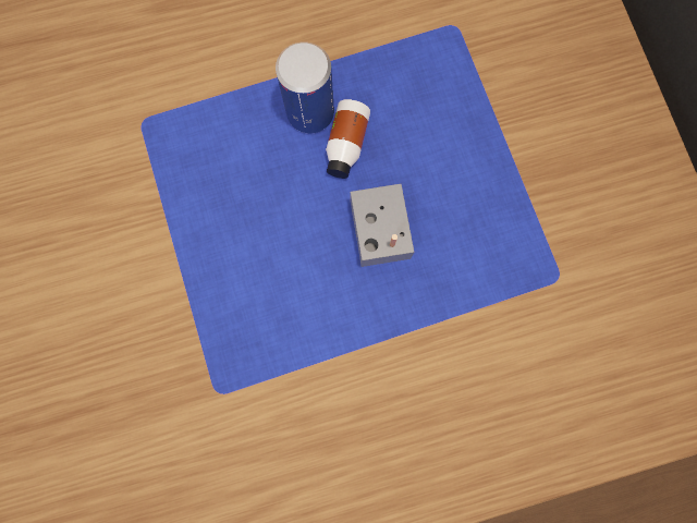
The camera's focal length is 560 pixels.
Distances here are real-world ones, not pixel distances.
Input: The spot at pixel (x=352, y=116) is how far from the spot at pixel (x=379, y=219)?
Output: 14.3 centimetres
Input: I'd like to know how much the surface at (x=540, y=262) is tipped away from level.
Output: 0°
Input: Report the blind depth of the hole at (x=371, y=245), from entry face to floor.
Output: 2.8 centimetres
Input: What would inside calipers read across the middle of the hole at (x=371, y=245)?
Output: 1.8 centimetres
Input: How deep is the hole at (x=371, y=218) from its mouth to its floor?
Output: 1.7 centimetres
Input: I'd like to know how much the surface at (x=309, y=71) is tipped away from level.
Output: 0°
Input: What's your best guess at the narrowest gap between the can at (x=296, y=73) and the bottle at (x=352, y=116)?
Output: 0.5 centimetres
